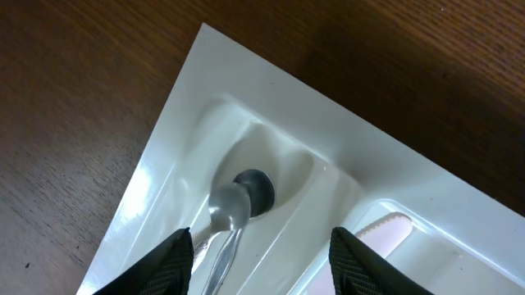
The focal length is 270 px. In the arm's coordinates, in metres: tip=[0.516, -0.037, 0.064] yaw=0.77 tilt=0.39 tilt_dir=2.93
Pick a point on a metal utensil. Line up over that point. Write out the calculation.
Metal utensil: pixel (234, 208)
Where the gripper would land: (286, 188)
Gap right in the picture ≈ -0.024 m
Gap up in the picture ≈ -0.005 m
Picture right, in the arm's axes = (cos(yaw), sin(yaw)) = (cos(0.77), sin(0.77)) = (0.718, 0.696)
Picture up, in the arm's axes = (-sin(yaw), cos(yaw)) = (-0.696, 0.718)
Move = gap right * picture right + gap up * picture up = -0.024 * (0.718, 0.696) + (-0.005) * (-0.696, 0.718) = (-0.014, -0.020) m
New position = tip + move = (0.516, -0.037) + (-0.014, -0.020) = (0.502, -0.057) m
Length of the move = sqrt((-0.014)^2 + (-0.020)^2) = 0.024 m
Lined up before the move (within 0.02 m)? 0.024 >= 0.02, so no
